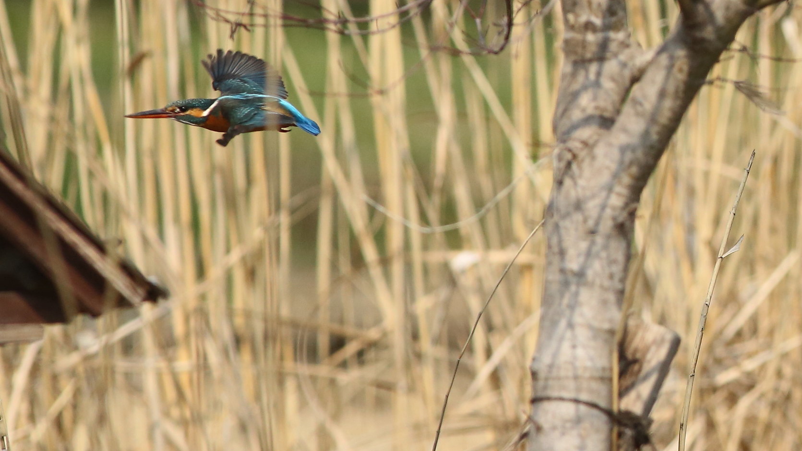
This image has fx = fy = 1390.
The real-world distance between the kingfisher in flight at (237, 101) and point (244, 112) is approximately 0.02 m.
The camera depth at the kingfisher in flight is 1.10 m.
Given point (244, 112) and point (48, 253), the farther one from the lens is point (48, 253).
